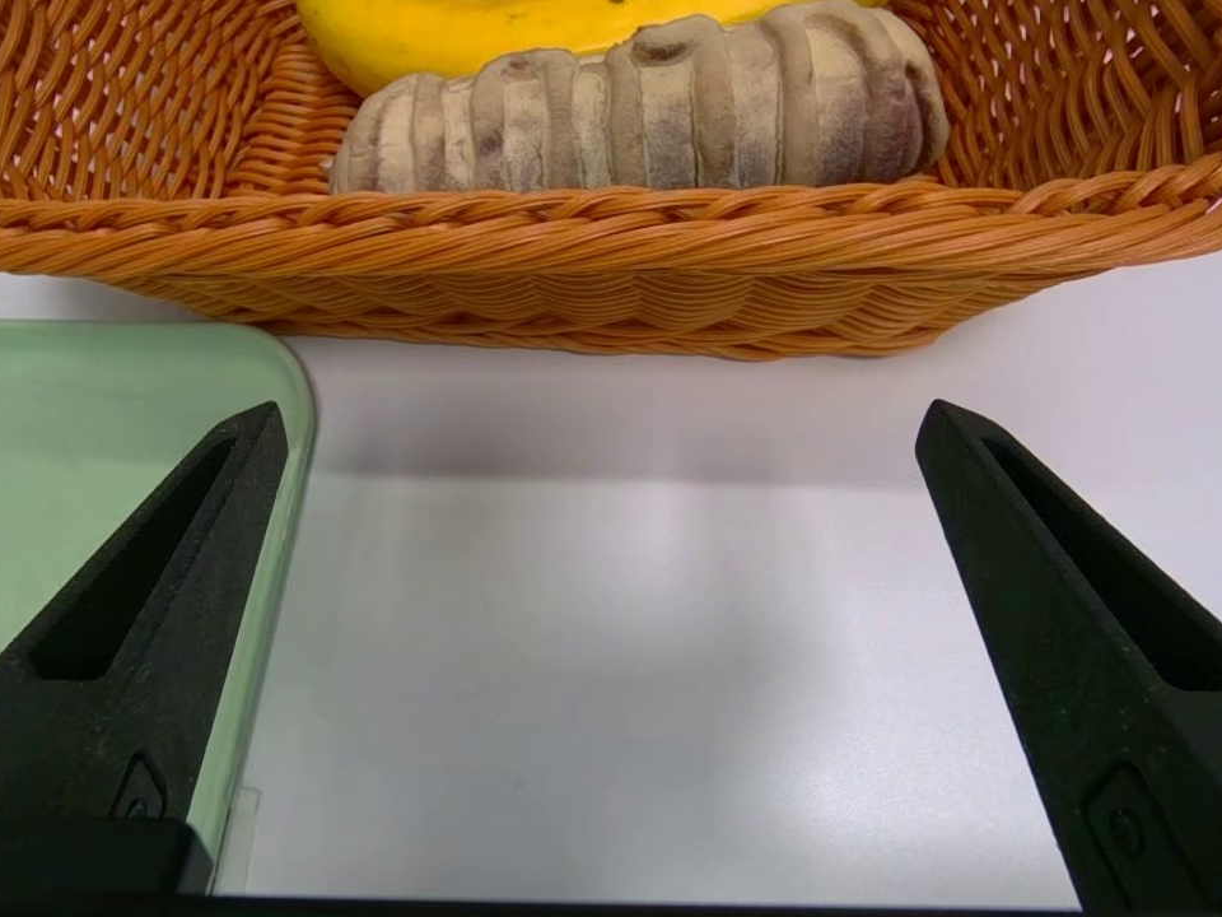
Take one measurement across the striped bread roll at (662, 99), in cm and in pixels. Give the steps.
Real size ≈ 13.2 cm
Opposite edges: (358, 112), (940, 88)
Apparent size = √((940 − 358)² + (112 − 88)²) = 582 px
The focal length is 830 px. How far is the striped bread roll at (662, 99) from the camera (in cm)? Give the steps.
Distance from the camera = focal length × real size / apparent size = 830 × 13.2 / 582 = 18.8 cm
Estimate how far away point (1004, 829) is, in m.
0.183
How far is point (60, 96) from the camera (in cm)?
22.5
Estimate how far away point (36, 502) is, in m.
0.244
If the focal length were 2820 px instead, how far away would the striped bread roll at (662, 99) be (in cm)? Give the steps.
Distance from the camera = focal length × real size / apparent size = 2820 × 13.2 / 582 = 64.0 cm
